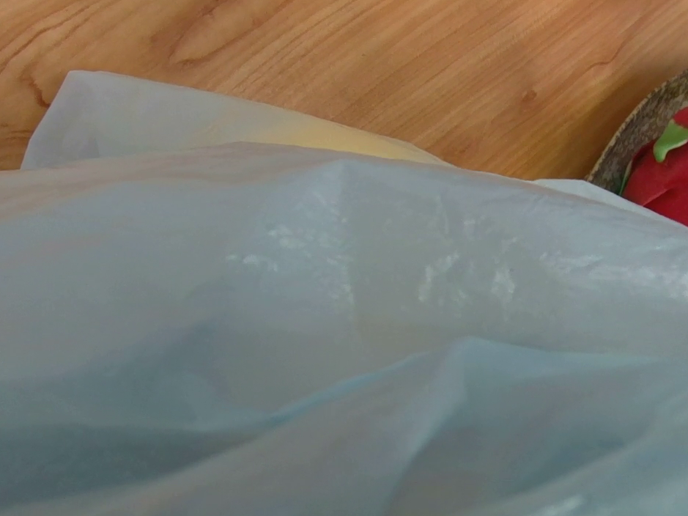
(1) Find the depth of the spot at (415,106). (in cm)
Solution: 21.2 centimeters
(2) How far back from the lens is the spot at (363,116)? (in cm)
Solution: 20.2 centimeters
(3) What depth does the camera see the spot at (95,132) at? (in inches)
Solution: 6.1 inches
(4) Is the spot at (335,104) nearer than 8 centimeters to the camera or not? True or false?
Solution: false
